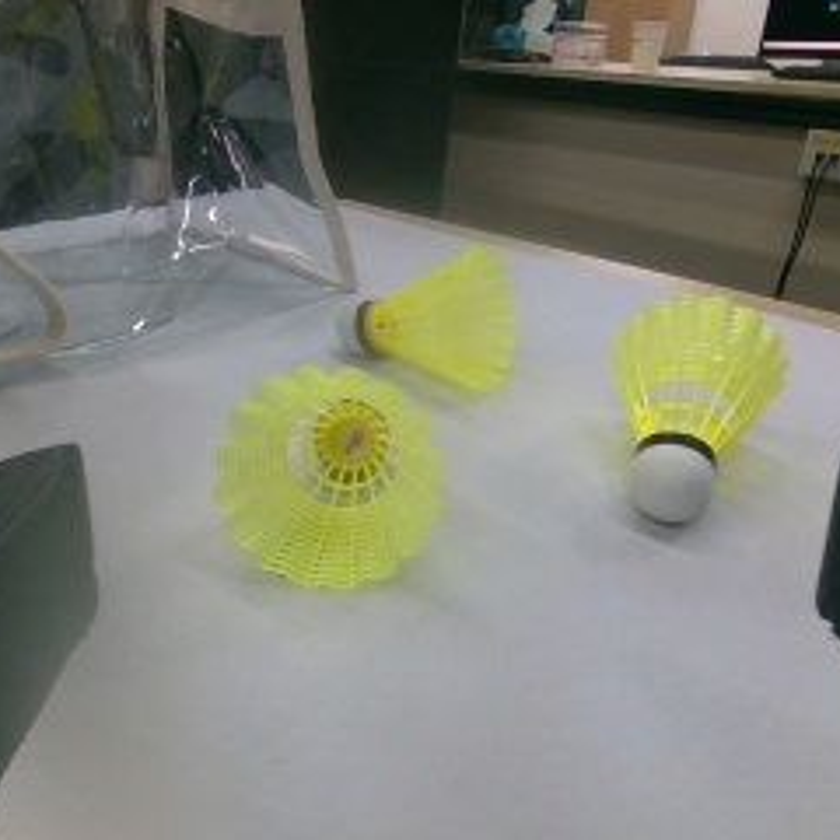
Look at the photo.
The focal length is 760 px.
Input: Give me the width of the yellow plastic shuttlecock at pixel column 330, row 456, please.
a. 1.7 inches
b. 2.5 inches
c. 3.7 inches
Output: b.
